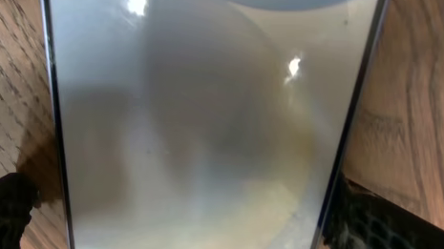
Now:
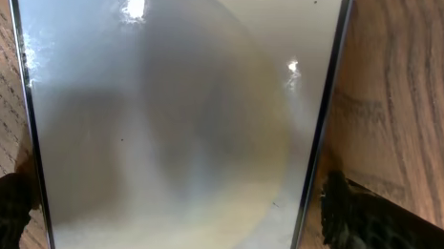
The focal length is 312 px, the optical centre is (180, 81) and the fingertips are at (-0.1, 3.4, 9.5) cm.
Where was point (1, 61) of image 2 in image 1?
[28, 71]
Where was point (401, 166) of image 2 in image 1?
[418, 180]
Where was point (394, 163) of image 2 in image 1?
[412, 177]
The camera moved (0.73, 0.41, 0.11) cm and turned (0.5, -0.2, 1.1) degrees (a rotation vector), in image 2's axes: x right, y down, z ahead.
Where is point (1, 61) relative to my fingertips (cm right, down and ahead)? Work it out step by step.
Same point in image 1: (28, 71)
Lens distortion: small
Corrected for the turn = (28, 71) rotated by (-0.5, 0.2, -1.1) degrees = (29, 77)
Disparity in x = 29 - 1 = 28 px
Pixels from centre = 29 - 180 = -151 px
Depth = (focal length * move right - pixels from centre * move ahead) / disparity = (312 * 0.73 - (-151) * 0.11) / 28 = (227.76 - (-16.61)) / 28 = 244.37 / 28 = 8.7 cm
Right of the camera = (x - centre x) * depth / focal length = (1 - 180) * 8.7 / 312 = -5.0 cm
Down from the camera = (y - centre y) * depth / focal length = (61 - 81) * 8.7 / 312 = -0.6 cm
From the fingertips = (right, down, depth) - fingertips = (-5.0, -0.6, 8.7) - (-0.1, 3.4, 9.5) = (-4.9, -4.0, -0.8) cm
Between the fingers? no
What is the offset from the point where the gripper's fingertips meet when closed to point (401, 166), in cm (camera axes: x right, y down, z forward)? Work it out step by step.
Same point in image 1: (418, 180)
Lens distortion: small
Corrected for the turn = (418, 180) rotated by (-0.5, 0.2, -1.1) degrees = (422, 179)
Disparity in x = 422 - 401 = 21 px
Pixels from centre = 422 - 180 = 242 px
Depth = (focal length * move right - pixels from centre * move ahead) / disparity = (312 * 0.73 - 242 * 0.11) / 21 = (227.76 - 26.62) / 21 = 201.14 / 21 = 9.6 cm
Right of the camera = (x - centre x) * depth / focal length = (401 - 180) * 9.6 / 312 = 6.8 cm
Down from the camera = (y - centre y) * depth / focal length = (166 - 81) * 9.6 / 312 = 2.6 cm
From the fingertips = (right, down, depth) - fingertips = (6.8, 2.6, 9.6) - (-0.1, 3.4, 9.5) = (6.9, -0.8, 0.1) cm
Between the fingers? no
